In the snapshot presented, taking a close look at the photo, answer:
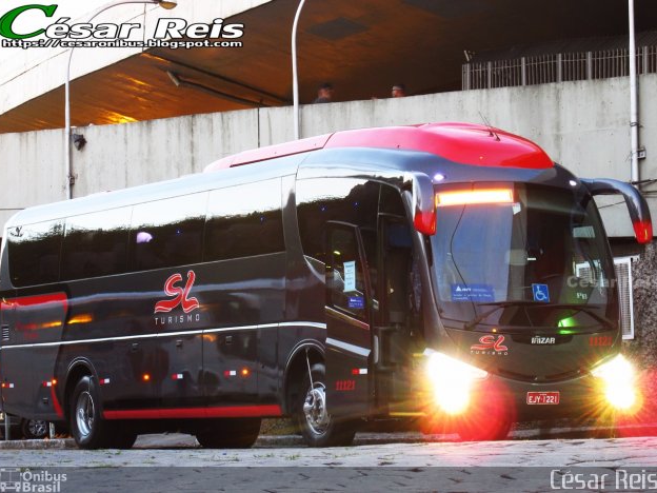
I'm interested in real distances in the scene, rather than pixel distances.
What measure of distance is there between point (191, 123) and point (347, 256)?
14687mm

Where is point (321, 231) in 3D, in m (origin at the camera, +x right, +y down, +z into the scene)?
(-0.08, -0.17, 15.77)

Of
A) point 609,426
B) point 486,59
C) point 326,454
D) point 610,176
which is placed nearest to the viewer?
point 326,454

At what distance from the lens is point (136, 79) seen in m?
37.8

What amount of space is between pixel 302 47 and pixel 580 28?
679 centimetres

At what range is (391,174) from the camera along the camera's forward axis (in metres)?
15.0

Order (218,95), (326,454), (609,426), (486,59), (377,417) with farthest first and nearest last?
1. (218,95)
2. (486,59)
3. (609,426)
4. (377,417)
5. (326,454)

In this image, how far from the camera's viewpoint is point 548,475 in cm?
884

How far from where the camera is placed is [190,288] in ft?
59.2

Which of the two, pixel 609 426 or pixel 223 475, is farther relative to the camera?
pixel 609 426

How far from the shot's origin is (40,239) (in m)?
21.6

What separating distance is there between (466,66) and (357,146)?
12.9 m

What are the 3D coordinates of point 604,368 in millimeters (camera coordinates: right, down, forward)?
(2922, 1286, 15041)

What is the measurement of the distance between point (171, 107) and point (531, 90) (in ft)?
60.0

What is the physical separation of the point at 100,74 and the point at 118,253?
60.1ft

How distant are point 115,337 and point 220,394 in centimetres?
278

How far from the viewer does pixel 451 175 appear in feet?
49.0

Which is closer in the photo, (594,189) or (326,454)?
(326,454)

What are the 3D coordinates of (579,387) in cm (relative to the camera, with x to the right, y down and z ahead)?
(262, 147, 1484)

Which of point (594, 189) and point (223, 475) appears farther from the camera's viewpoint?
point (594, 189)

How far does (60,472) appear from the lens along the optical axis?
10.7 m

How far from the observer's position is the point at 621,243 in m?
24.0

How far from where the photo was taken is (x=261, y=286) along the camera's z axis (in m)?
16.8
